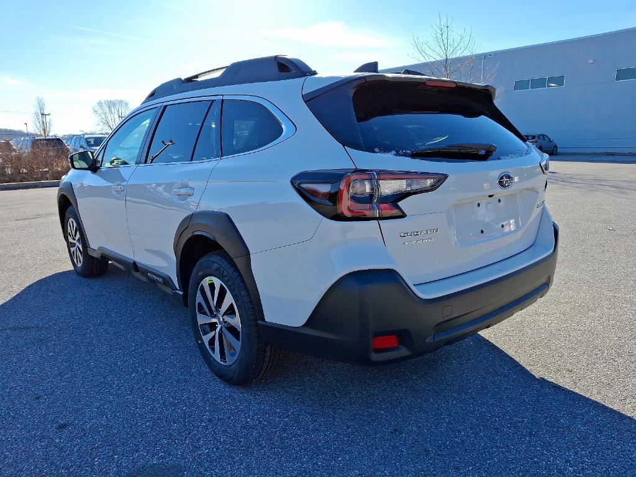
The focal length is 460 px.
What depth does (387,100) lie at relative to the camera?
2.42m

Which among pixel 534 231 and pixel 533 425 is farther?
pixel 534 231

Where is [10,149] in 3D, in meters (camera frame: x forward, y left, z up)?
(17.53, 11.73, 3.40)

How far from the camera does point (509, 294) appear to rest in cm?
249

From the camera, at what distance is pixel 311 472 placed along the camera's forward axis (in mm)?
2082

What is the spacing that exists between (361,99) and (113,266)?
4.41 metres

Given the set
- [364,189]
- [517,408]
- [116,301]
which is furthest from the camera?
[116,301]

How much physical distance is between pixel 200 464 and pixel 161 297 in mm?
2587

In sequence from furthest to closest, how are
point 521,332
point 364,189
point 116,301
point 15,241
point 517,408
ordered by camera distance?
point 15,241
point 116,301
point 521,332
point 517,408
point 364,189

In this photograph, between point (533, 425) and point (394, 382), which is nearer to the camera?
point (533, 425)

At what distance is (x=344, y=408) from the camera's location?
2572mm

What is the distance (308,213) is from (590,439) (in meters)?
1.74

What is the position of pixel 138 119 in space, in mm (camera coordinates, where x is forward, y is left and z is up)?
(3979, 1550, 1029)

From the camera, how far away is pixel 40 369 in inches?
121

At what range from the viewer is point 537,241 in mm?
2854

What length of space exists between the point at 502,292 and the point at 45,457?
7.98 ft

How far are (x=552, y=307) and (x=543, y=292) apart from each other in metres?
1.27

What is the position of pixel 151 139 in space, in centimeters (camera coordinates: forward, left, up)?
(363, 132, 78)

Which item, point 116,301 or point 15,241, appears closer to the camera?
point 116,301

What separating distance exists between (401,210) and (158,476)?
163cm

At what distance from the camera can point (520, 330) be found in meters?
3.46

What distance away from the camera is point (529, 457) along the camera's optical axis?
2.12 metres

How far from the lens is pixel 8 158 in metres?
17.1
